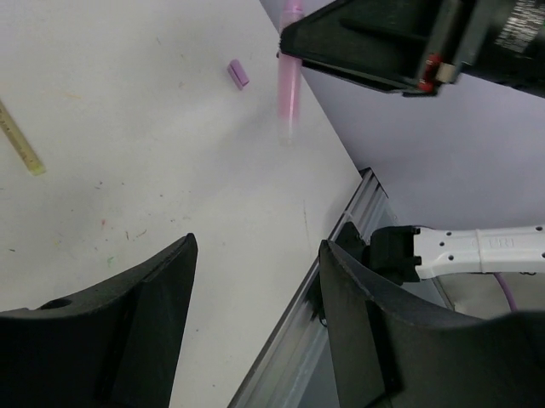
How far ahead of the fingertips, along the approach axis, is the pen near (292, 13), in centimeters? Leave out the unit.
12.1

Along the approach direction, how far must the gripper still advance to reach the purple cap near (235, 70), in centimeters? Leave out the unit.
41.0

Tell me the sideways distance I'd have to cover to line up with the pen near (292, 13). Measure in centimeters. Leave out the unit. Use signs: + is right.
+1.6

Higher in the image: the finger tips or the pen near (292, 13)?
the pen near (292, 13)

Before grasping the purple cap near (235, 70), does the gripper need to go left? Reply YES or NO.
YES

